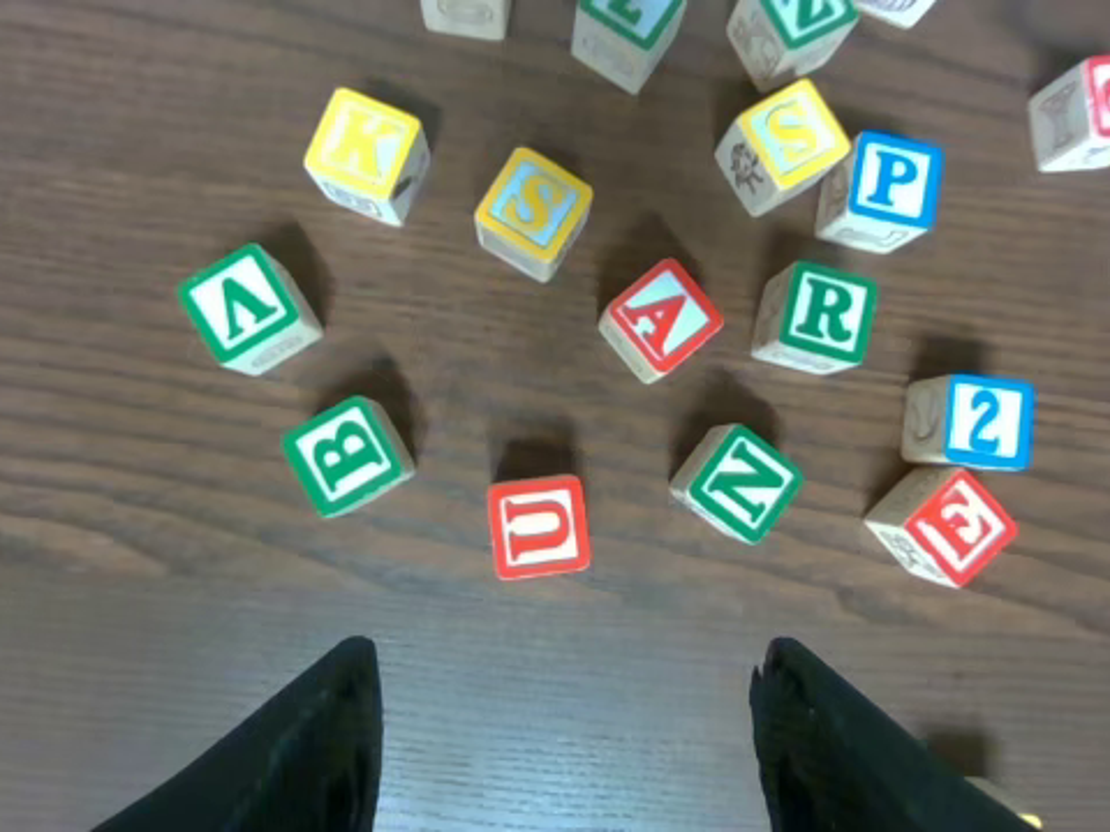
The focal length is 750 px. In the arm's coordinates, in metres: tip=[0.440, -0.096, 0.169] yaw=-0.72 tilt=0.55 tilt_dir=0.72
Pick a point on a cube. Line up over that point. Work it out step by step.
Cube: at (241, 299)
Going straight down, the gripper lands at: (522, 564)
Gap right in the picture ~ -0.092 m
Gap up in the picture ~ 0.083 m
Picture right, in the arm's axes = (cos(yaw), sin(yaw)) = (cos(-0.72), sin(-0.72)) = (0.752, -0.659)
Picture up, in the arm's axes = (-sin(yaw), cos(yaw)) = (0.659, 0.752)
Move = gap right * picture right + gap up * picture up = -0.092 * (0.752, -0.659) + 0.083 * (0.659, 0.752) = (-0.014, 0.123) m
Goal = tip + move = (0.440, -0.096) + (-0.014, 0.123) = (0.426, 0.027) m
Distance to move = sqrt((-0.014)**2 + 0.123**2) = 0.124 m
Already lined up (within 0.02 m)? 0.124 >= 0.02, so no
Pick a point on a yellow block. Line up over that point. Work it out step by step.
Yellow block: at (792, 128)
Going straight down, the gripper lands at: (522, 564)
Gap right in the picture ~ 0.088 m
Gap up in the picture ~ 0.147 m
Picture right, in the arm's axes = (cos(yaw), sin(yaw)) = (cos(-0.72), sin(-0.72)) = (0.752, -0.659)
Picture up, in the arm's axes = (-sin(yaw), cos(yaw)) = (0.659, 0.752)
Move = gap right * picture right + gap up * picture up = 0.088 * (0.752, -0.659) + 0.147 * (0.659, 0.752) = (0.163, 0.053) m
Goal = tip + move = (0.440, -0.096) + (0.163, 0.053) = (0.603, -0.043) m
Distance to move = sqrt(0.163**2 + 0.053**2) = 0.171 m
Already lined up (within 0.02 m)? 0.171 >= 0.02, so no
